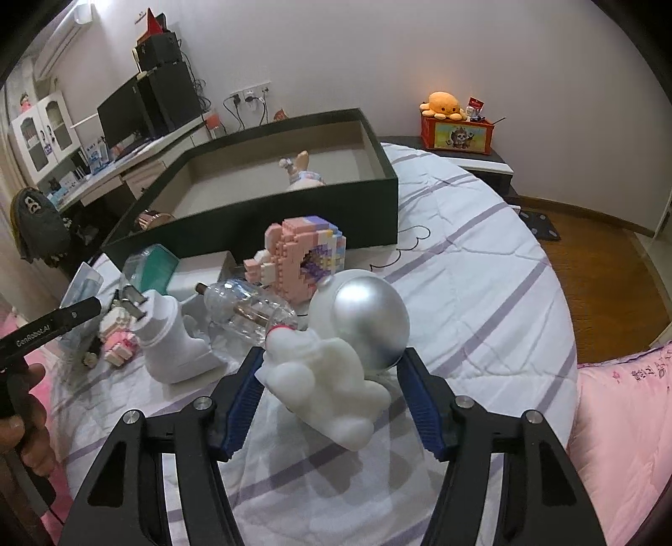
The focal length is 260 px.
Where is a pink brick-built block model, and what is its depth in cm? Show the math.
Position in the image: (302, 251)
Edges: (274, 292), (325, 220)
Size in pixels = √((325 − 274)² + (292 − 220)²) = 88 px
Real size ≈ 5.1 cm
Depth = focal length × real size ÷ size in pixels = 260 × 5.1 ÷ 88 = 15.1 cm
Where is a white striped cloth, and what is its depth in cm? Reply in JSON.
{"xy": [479, 287], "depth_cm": 15.3}
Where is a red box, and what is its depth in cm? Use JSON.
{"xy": [472, 137], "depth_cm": 89.9}
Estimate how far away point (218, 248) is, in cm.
19.1
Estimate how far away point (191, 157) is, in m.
0.331
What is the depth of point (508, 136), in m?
1.000
